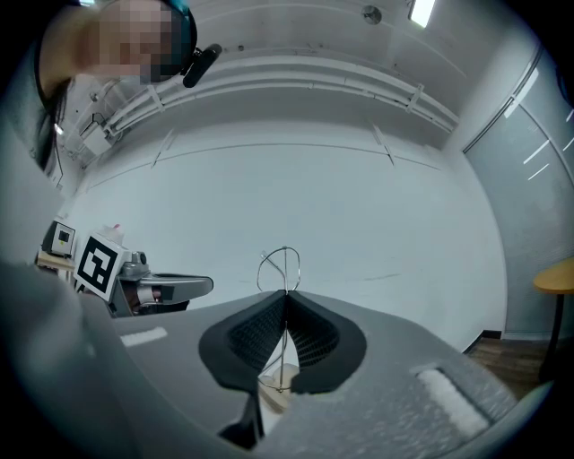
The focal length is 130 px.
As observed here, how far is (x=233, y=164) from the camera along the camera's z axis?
962mm

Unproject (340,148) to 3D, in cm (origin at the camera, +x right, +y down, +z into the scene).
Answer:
(44.6, -67.0, 101.5)

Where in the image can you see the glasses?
(280,265)

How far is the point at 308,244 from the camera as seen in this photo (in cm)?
77.7

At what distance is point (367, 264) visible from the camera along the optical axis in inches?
28.74

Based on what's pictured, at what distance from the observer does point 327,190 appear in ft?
2.91

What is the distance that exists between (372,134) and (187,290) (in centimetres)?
181.7

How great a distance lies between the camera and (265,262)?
74.8cm

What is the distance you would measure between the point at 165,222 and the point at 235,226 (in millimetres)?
601

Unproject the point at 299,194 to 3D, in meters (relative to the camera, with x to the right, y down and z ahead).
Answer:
(0.075, -0.220, 0.878)

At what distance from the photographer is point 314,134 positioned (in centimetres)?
112.6

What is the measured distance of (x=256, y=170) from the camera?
3.078ft

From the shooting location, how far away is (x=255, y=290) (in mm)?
698

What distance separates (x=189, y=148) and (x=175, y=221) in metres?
0.79

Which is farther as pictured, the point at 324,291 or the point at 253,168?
the point at 253,168

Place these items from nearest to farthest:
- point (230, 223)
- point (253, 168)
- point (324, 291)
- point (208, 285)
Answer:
point (208, 285)
point (324, 291)
point (230, 223)
point (253, 168)

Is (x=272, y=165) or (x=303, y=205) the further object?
(x=272, y=165)

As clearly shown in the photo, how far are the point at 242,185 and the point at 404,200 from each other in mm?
1233
